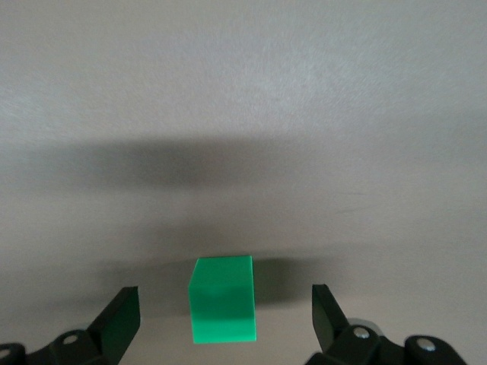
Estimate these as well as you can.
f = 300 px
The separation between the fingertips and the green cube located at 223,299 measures 16 mm.
